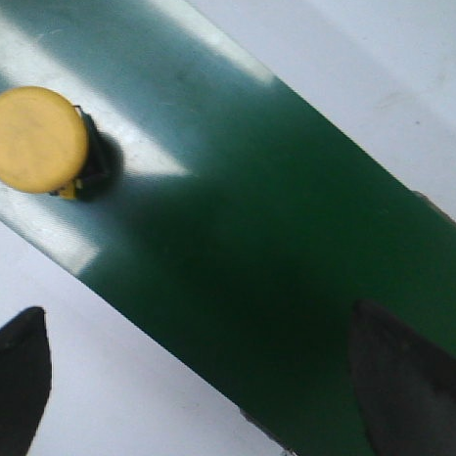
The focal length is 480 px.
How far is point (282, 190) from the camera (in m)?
0.25
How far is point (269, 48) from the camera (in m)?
0.31
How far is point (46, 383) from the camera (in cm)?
10.8
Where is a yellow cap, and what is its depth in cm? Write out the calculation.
Pixel: (31, 130)
Endpoints: (33, 86), (33, 192)
Apparent span = 192 - 86 = 106 px
Physical span ≈ 3.7 cm
Depth = focal length × physical span / apparent span = 480 × 3.7 / 106 = 16.8 cm
